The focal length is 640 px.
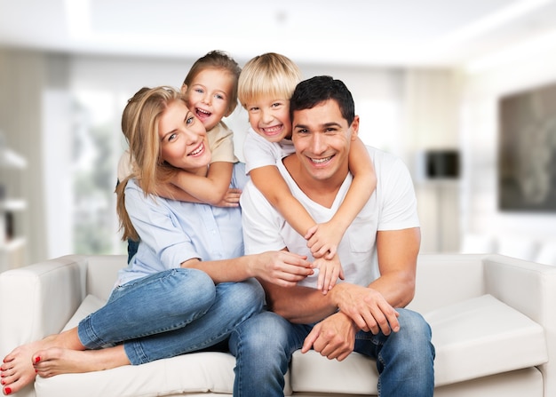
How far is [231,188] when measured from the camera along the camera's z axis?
7.05ft

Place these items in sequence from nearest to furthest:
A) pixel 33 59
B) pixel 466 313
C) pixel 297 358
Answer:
pixel 297 358
pixel 466 313
pixel 33 59

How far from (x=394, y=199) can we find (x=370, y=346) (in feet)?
1.46

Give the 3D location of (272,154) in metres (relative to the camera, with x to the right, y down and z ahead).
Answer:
(-0.02, -0.14, 2.04)

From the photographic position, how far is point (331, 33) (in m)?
6.15

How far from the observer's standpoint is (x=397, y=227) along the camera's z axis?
192cm

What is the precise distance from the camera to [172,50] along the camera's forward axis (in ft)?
22.0

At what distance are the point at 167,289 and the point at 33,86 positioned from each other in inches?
223

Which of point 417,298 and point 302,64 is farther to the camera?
point 302,64

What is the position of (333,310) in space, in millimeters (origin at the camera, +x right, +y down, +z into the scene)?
(156, 314, 1795)

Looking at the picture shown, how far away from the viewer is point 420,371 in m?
1.62

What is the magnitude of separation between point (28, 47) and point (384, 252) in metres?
5.72

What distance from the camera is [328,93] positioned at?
5.93 feet

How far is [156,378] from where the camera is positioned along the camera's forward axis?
5.76 ft

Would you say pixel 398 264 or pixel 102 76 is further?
pixel 102 76

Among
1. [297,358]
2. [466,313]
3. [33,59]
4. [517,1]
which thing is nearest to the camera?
[297,358]

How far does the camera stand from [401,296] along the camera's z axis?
180 cm

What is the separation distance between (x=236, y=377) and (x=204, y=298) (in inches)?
8.7

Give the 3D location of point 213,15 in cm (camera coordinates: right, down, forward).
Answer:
(-56, -159, 557)

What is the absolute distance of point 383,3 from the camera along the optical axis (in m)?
5.22

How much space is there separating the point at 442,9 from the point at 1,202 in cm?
390

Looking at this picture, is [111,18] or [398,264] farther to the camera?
[111,18]

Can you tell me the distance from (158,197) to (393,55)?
5557 mm
